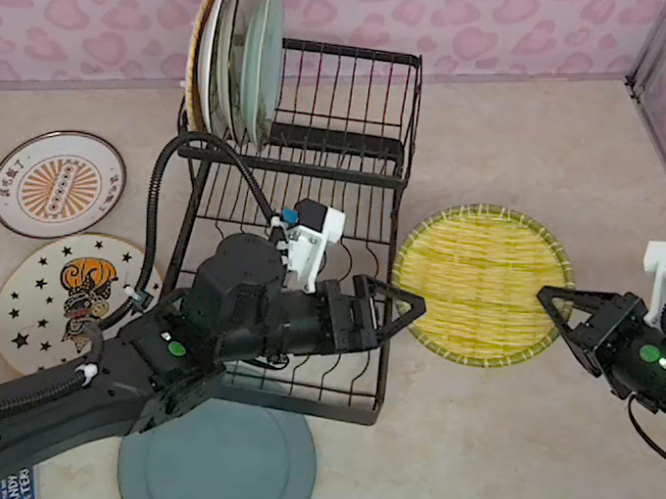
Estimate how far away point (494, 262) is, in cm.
77.4
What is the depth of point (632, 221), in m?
1.059
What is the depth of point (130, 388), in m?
0.552
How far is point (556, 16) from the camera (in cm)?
117.0
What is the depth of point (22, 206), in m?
1.069
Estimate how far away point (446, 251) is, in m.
0.787
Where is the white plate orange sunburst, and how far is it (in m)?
(48, 183), 1.092 m
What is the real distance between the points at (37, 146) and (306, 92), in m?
0.449
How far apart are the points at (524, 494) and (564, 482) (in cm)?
4.9
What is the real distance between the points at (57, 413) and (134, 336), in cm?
10.7
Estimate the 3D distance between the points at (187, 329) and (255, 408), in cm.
28.7
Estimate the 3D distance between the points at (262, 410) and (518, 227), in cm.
36.5
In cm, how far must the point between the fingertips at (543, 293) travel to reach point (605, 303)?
7.2
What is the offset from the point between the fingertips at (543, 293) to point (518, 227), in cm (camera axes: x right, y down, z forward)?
-1.0, -6.1, 4.0
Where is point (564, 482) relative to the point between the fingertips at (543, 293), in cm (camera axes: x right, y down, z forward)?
6.3, 23.5, 9.8
